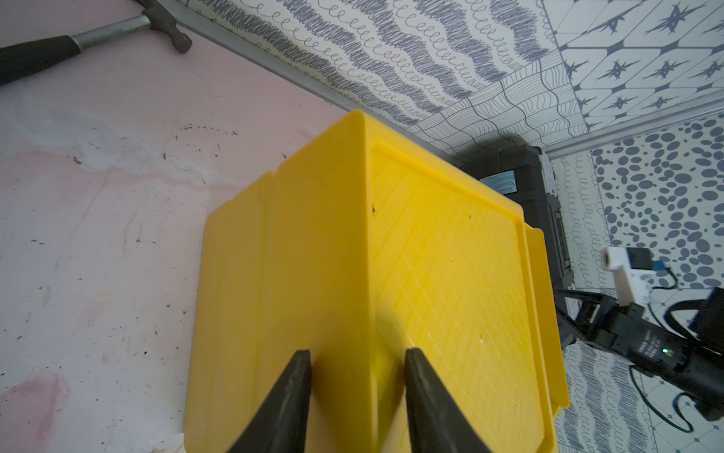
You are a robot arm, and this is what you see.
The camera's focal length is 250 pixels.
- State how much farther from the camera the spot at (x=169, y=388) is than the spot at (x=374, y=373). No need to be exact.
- 137 millimetres
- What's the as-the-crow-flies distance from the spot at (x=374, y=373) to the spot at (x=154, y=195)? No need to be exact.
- 250 millimetres
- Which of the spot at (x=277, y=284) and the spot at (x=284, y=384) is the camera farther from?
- the spot at (x=277, y=284)
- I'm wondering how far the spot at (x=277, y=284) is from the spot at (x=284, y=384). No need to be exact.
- 47 millimetres
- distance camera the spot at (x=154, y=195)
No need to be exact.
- 227 millimetres
